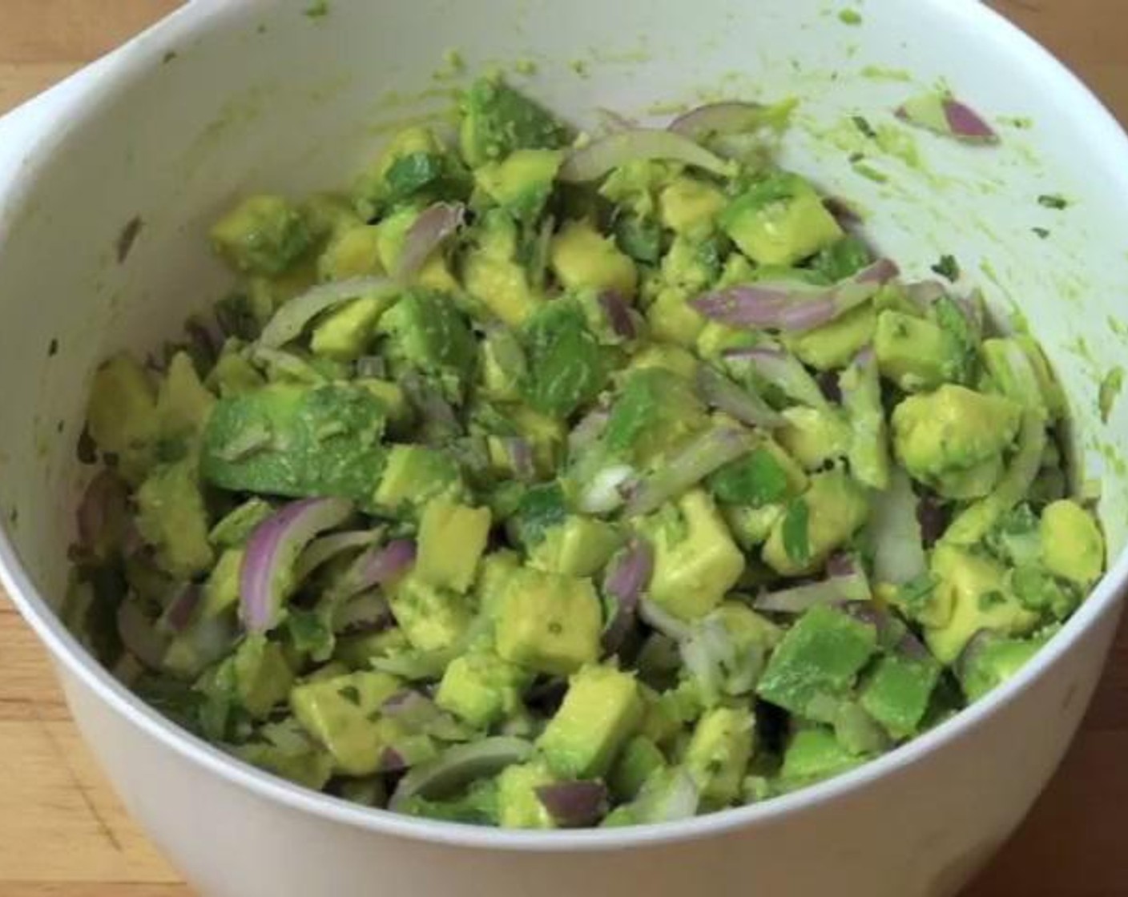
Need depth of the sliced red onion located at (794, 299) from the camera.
621 mm
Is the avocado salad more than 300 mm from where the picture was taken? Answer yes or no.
yes
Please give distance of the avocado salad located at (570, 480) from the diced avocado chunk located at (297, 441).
50 mm
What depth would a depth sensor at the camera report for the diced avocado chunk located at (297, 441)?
598 mm
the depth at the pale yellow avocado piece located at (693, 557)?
583 mm
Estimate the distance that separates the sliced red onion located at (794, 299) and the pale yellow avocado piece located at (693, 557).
64 mm
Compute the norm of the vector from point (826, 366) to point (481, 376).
65 mm
